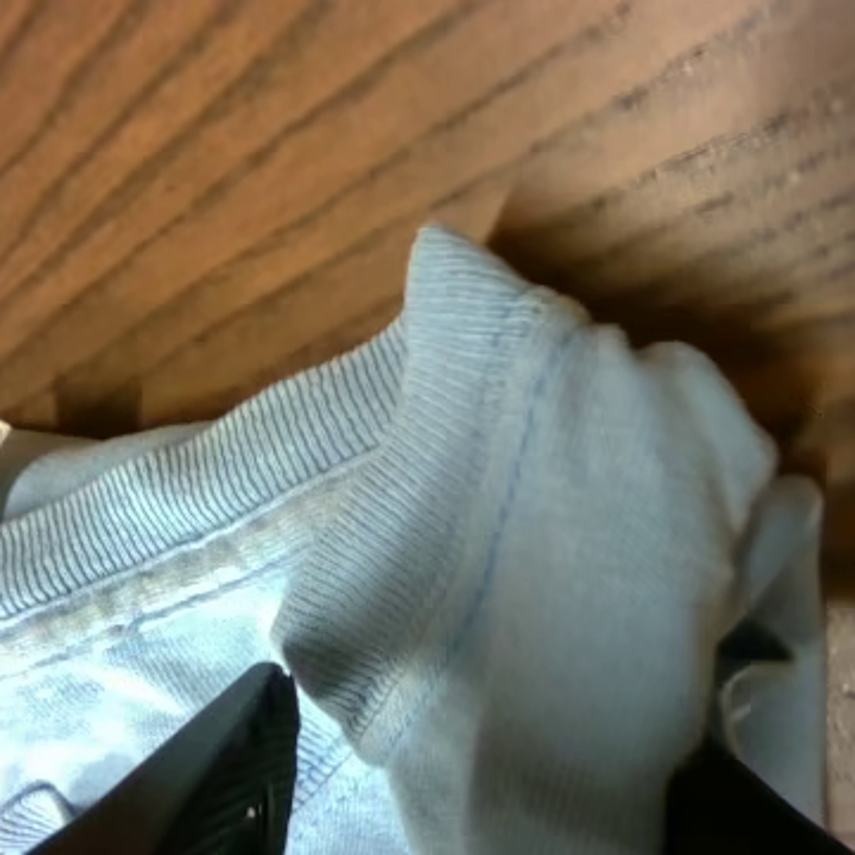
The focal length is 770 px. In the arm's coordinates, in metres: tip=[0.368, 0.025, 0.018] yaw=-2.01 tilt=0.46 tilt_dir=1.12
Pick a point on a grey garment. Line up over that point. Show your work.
Grey garment: at (480, 526)
Where the gripper would land: (438, 706)
Error right in the image ≈ 0.003 m
Error up in the image ≈ 0.024 m
Image right, in the arm's axes = (cos(yaw), sin(yaw)) = (cos(-2.01), sin(-2.01)) = (-0.425, -0.905)
Image up, in the arm's axes = (-sin(yaw), cos(yaw)) = (0.905, -0.425)
Move = error right * image right + error up * image up = 0.003 * (-0.425, -0.905) + 0.024 * (0.905, -0.425) = (0.020, -0.013) m
New position = tip + move = (0.368, 0.025) + (0.020, -0.013) = (0.388, 0.012) m
Distance to move = sqrt(0.020^2 + (-0.013)^2) = 0.024 m
Already lined up (within 0.02 m)? 0.024 >= 0.02, so no
